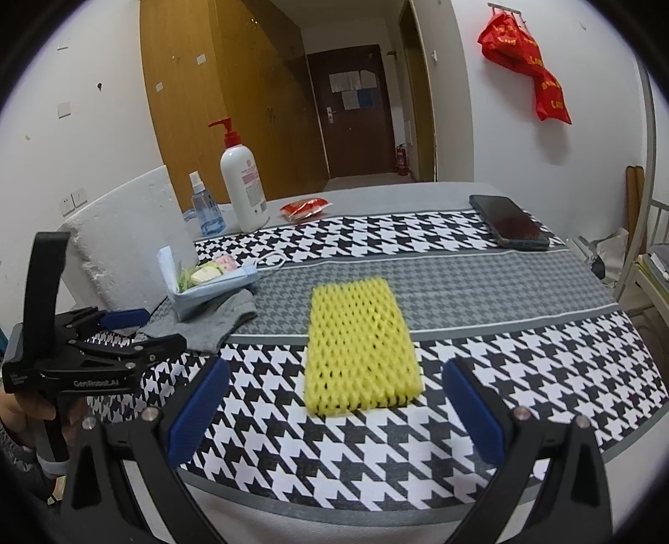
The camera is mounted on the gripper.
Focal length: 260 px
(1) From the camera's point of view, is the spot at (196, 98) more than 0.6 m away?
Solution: yes
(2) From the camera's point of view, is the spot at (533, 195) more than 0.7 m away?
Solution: yes
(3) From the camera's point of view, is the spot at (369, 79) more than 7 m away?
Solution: no
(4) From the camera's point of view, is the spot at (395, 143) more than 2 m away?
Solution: yes
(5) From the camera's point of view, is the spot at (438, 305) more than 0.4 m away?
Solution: no
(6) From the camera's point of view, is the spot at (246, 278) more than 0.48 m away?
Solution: no
